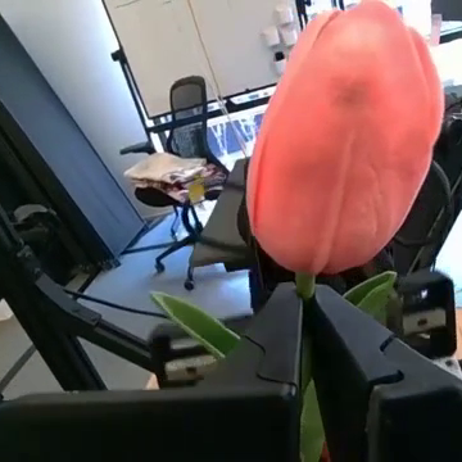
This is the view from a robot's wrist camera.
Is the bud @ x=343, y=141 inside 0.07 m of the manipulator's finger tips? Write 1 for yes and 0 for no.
1

